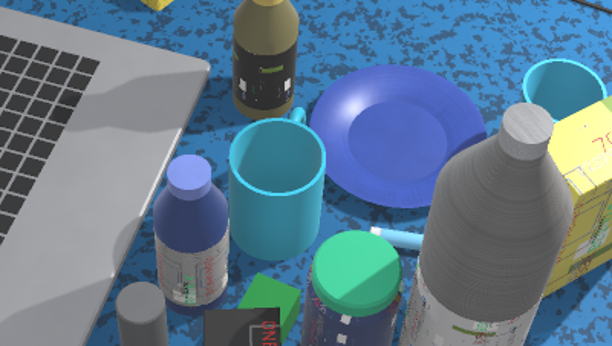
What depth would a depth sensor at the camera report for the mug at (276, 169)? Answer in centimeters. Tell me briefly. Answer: The range from the camera to the mug at (276, 169) is 101.3 centimetres.
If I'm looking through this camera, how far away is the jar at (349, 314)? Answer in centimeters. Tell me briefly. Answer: The camera sees the jar at (349, 314) at a depth of 81.8 centimetres.
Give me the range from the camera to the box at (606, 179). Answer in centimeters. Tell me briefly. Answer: Relative to the camera, the box at (606, 179) sits at a depth of 86.9 centimetres.
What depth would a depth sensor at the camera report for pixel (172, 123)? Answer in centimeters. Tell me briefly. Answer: Along the camera's viewing axis, pixel (172, 123) is 105.5 centimetres out.
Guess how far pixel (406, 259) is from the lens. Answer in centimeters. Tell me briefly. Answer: Pixel (406, 259) has a depth from the camera of 100.1 centimetres.
